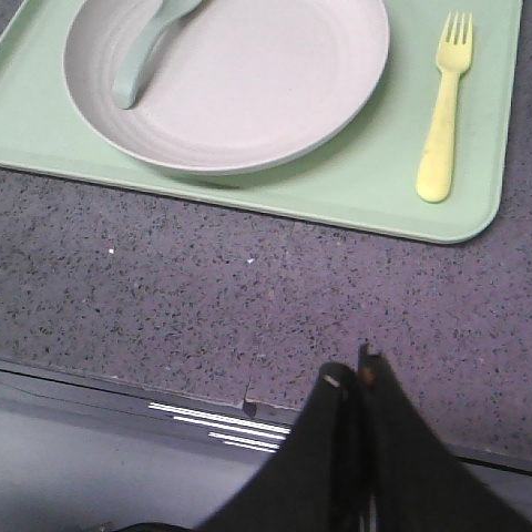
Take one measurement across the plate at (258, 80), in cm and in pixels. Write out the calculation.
True size ≈ 20.4 cm
Edge pixels: (67, 87), (375, 87)
Size in pixels = 375 − 67 = 308 px
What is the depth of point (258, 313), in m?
0.327
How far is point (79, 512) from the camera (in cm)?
109.3
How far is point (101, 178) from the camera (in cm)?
36.1
